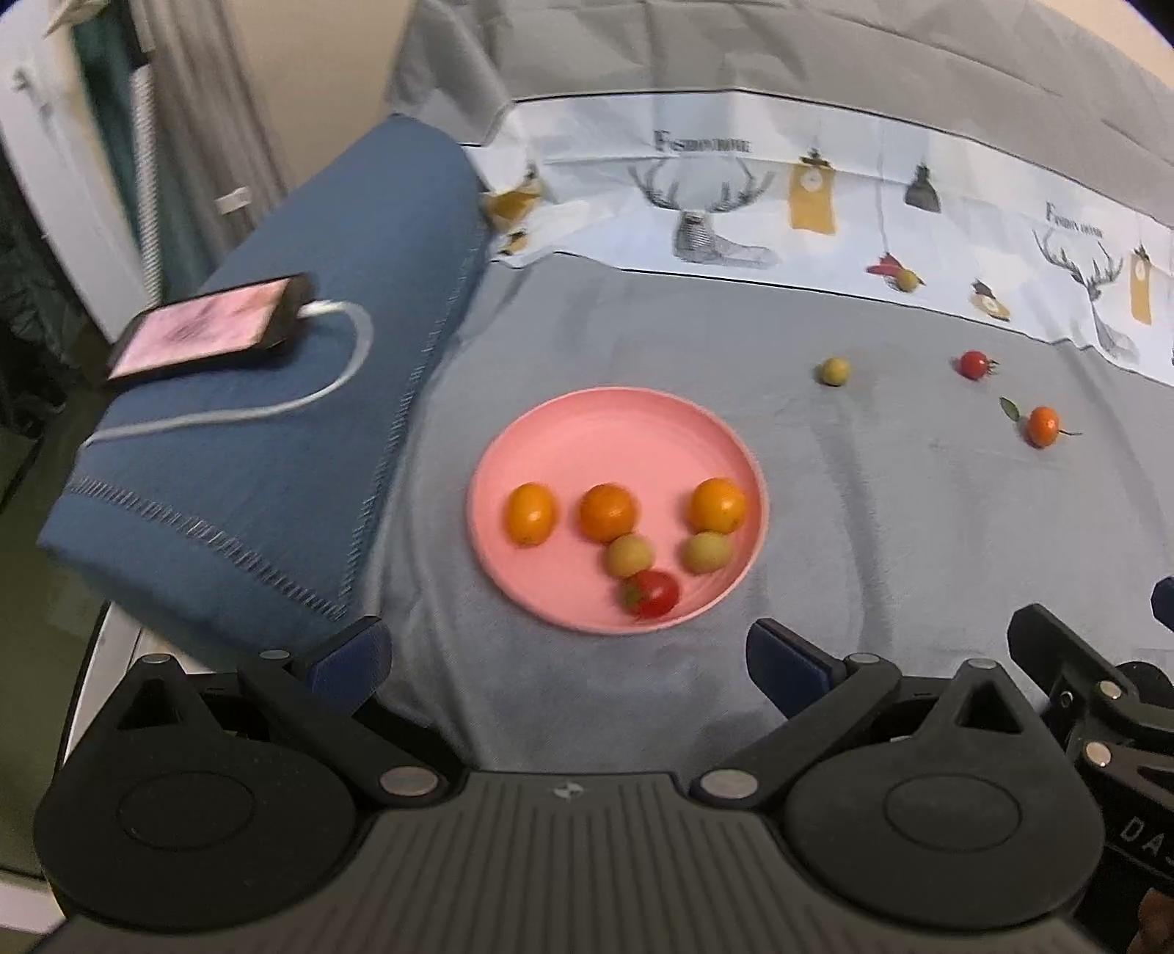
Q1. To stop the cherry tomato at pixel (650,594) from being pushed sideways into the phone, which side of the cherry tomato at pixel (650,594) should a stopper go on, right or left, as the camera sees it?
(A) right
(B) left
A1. (B)

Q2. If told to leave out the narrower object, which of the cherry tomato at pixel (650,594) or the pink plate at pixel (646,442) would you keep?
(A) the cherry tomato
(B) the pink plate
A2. (B)

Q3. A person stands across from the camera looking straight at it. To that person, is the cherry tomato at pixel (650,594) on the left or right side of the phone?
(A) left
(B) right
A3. (A)

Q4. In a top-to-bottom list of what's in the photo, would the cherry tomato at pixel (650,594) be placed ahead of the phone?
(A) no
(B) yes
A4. (A)

